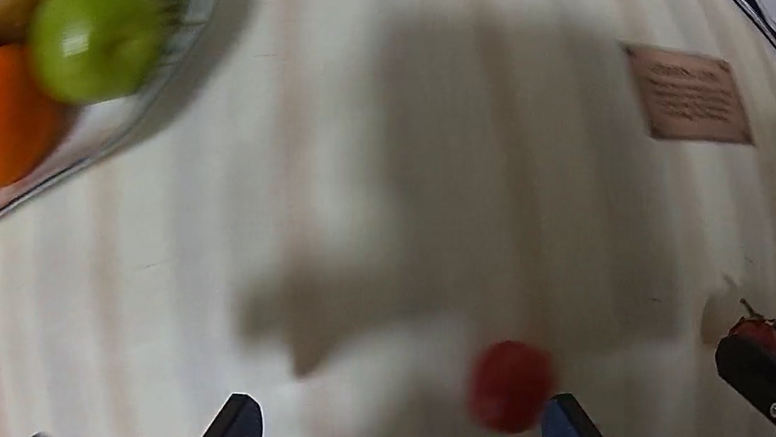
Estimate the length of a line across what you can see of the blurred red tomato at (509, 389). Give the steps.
Actual size ≈ 3.0 cm
Edge pixels: (498, 433), (522, 342)
Size in the image = √((522 - 498)² + (433 - 342)²) = 94 px
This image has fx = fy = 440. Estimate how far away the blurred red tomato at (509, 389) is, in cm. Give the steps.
Distance from the camera = focal length × actual size / size in the image = 440 × 3.0 / 94 = 14.0 cm
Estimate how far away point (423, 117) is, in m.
0.152
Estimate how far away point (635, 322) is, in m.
0.149
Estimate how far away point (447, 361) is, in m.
0.147
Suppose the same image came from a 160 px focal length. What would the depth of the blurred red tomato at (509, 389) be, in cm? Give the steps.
Distance from the camera = focal length × actual size / size in the image = 160 × 3.0 / 94 = 5.1 cm
